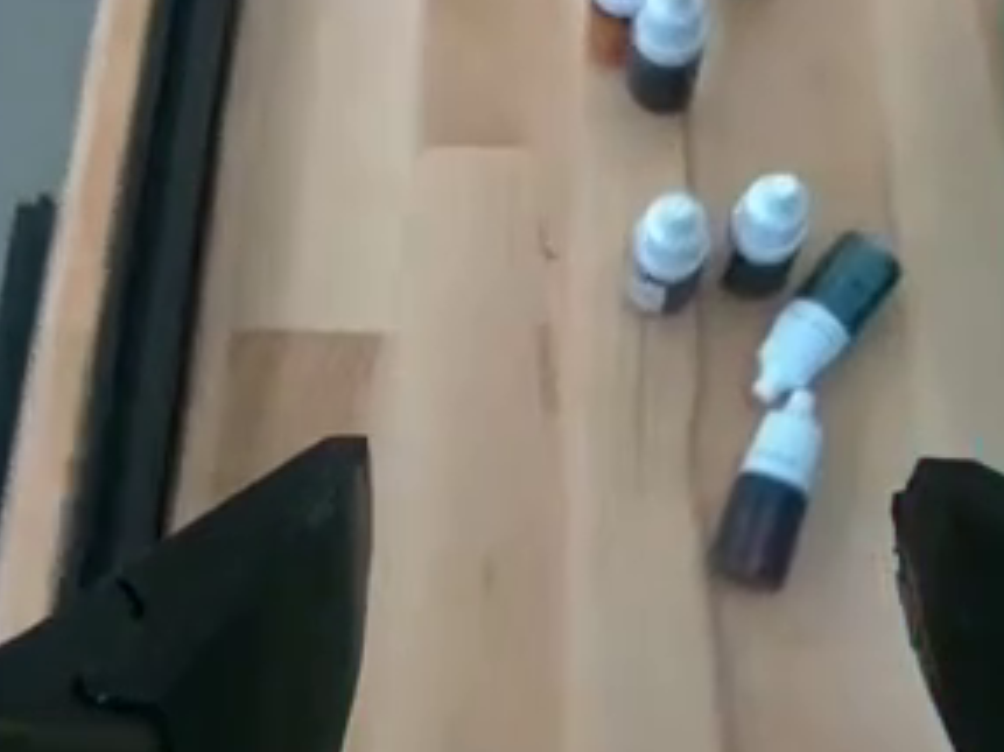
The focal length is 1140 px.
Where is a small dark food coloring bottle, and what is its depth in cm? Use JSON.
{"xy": [757, 533], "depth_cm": 26.0}
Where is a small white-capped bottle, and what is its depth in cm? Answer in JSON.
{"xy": [669, 243], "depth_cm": 26.3}
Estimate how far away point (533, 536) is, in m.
0.277
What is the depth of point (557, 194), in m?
0.309
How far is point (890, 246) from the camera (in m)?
0.303
